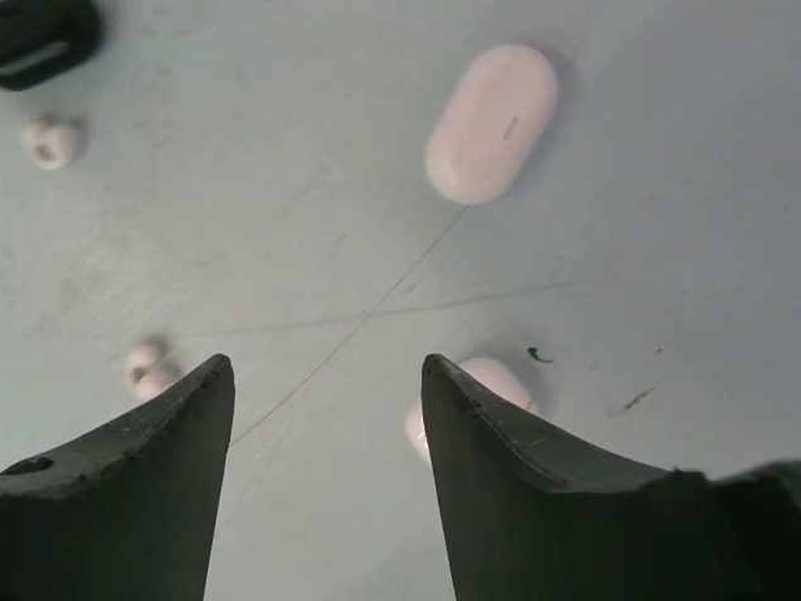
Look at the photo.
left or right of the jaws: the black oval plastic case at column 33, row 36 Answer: left
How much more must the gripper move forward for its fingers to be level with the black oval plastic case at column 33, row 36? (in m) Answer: 0.165 m
